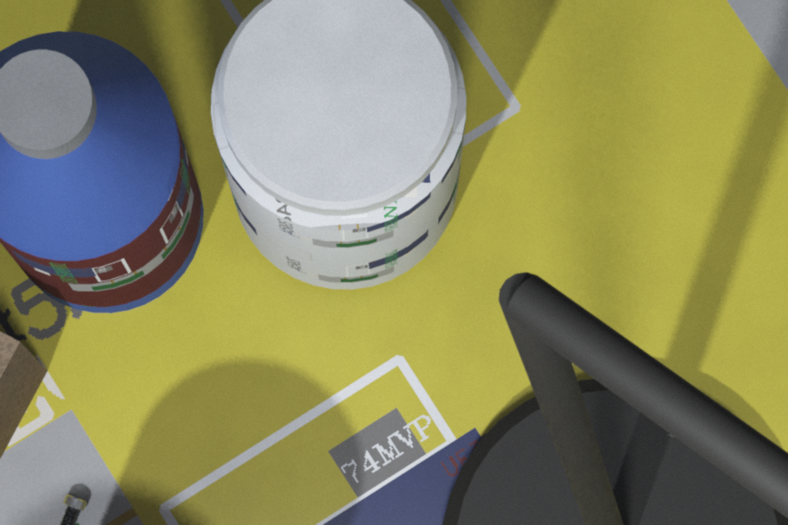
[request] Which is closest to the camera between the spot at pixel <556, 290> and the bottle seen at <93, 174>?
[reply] That would be the spot at pixel <556, 290>.
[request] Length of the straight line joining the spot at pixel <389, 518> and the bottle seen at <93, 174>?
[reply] I'd say 8.0 in.
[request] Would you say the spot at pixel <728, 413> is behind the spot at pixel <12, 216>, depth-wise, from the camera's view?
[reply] no
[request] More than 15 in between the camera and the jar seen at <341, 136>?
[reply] yes
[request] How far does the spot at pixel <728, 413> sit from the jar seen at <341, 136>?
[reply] It's about 10.4 in.
